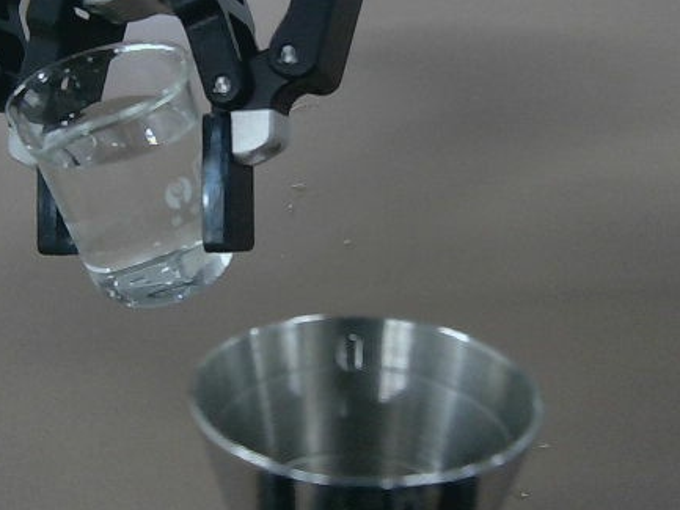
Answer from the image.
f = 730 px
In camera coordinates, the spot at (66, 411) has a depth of 344 mm.
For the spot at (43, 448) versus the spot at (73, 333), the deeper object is the spot at (73, 333).
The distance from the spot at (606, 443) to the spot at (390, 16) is 572 mm.
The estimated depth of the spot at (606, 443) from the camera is 316 mm.
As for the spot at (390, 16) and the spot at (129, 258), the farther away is the spot at (390, 16).
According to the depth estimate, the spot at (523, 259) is 419 mm from the camera.
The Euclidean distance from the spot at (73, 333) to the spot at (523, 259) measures 252 mm.
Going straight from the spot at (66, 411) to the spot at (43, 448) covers 22 mm.
